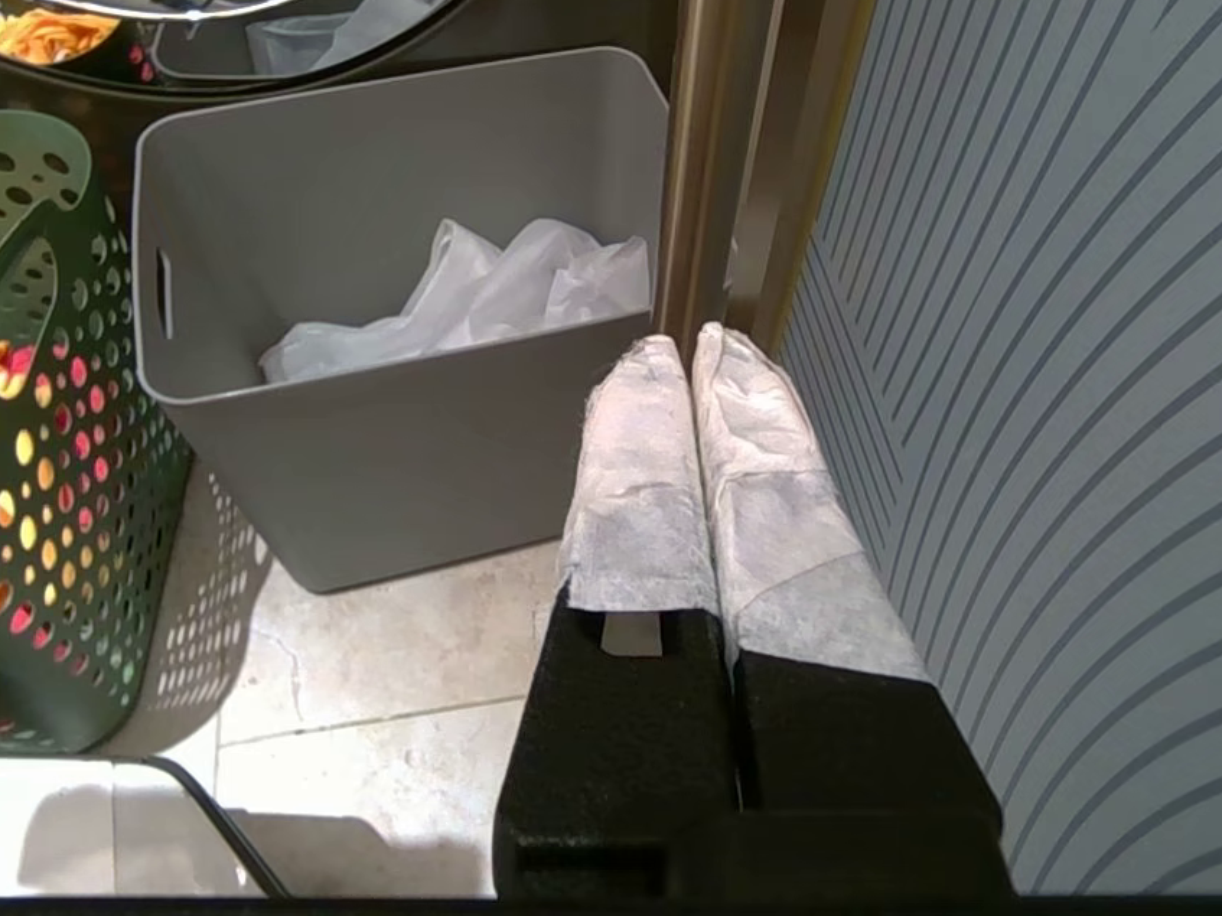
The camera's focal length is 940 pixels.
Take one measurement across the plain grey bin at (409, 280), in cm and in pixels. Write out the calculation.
Physical size ≈ 37.0 cm
Endpoints: (377, 82), (455, 560)
Apparent size = √((455 − 377)² + (560 − 82)²) = 484 px
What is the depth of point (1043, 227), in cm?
23.5
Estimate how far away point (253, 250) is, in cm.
75.0
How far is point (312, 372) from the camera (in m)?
0.782
